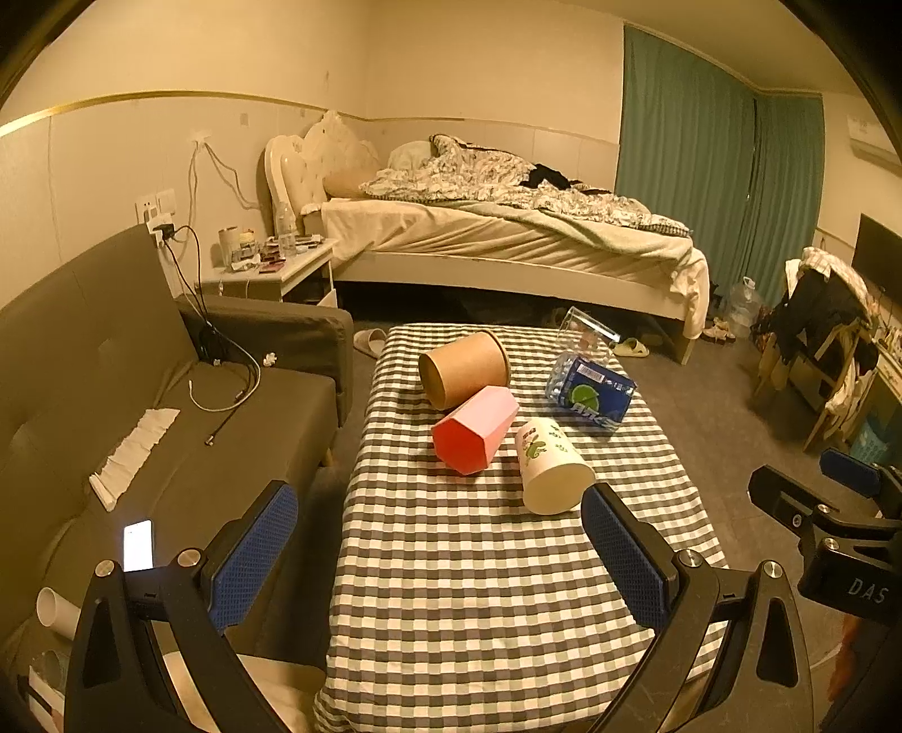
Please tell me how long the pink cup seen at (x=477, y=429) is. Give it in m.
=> 0.106 m.
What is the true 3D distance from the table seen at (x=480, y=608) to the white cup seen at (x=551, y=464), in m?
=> 0.137 m.
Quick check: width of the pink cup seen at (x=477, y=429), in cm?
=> 5.7 cm.
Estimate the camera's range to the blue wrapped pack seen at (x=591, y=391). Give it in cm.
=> 39.5 cm.
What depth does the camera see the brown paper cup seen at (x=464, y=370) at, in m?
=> 0.396 m.
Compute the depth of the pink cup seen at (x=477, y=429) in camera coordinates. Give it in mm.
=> 324 mm.
